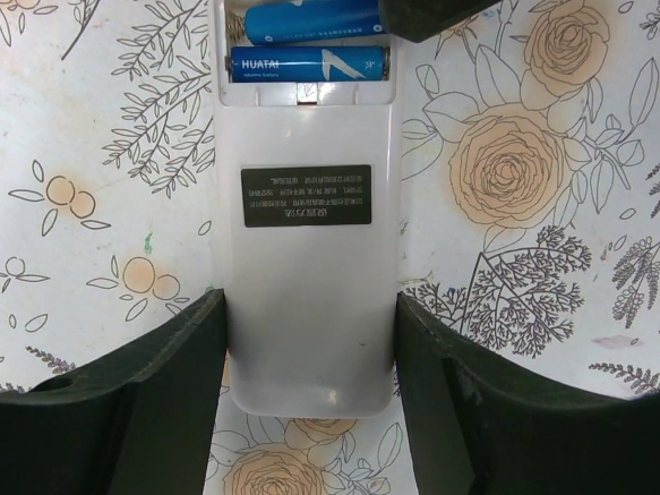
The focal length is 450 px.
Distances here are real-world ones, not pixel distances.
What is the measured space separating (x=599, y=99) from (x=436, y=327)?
9.8 centimetres

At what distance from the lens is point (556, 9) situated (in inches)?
5.43

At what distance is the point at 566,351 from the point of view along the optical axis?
16.6 centimetres

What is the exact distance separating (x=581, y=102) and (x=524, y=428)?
127 millimetres

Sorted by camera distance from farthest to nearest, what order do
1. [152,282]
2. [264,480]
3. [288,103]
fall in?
[264,480], [152,282], [288,103]

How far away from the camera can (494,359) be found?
0.298 ft

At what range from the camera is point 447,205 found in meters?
0.150

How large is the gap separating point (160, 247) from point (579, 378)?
16.1 cm

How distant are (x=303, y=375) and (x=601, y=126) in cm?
12.6

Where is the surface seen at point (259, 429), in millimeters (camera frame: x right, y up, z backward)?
(-26, -69, -165)

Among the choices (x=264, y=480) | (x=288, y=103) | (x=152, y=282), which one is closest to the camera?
(x=288, y=103)

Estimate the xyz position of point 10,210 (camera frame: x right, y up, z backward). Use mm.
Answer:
(-105, 12, -140)

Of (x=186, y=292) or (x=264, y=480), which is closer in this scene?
(x=186, y=292)

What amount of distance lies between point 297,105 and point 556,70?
8.5 centimetres

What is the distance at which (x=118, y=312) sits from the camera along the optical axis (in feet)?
0.495

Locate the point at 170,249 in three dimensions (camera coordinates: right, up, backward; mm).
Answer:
(-54, -1, -147)

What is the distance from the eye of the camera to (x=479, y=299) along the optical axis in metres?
0.159

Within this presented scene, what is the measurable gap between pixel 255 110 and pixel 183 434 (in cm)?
8.4

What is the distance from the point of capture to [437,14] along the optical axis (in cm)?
9.3

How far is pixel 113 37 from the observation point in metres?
0.131

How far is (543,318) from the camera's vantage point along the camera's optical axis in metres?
0.162

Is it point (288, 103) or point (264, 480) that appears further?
point (264, 480)
